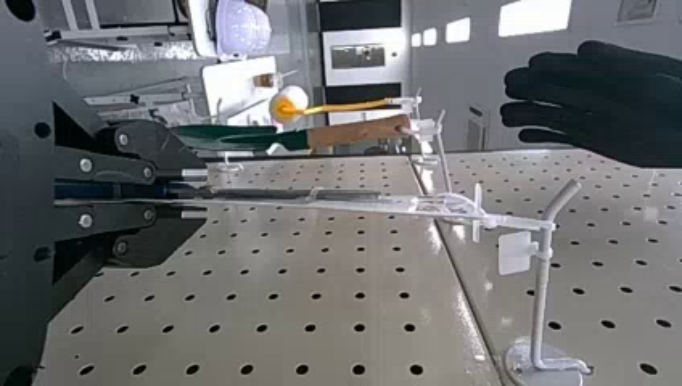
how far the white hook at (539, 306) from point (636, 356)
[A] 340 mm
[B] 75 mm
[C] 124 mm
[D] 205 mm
B

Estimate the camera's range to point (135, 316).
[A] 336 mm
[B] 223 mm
B

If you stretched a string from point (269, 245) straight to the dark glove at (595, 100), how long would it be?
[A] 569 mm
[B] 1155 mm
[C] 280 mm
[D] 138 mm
C

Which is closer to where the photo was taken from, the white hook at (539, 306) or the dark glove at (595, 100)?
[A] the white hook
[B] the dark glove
A

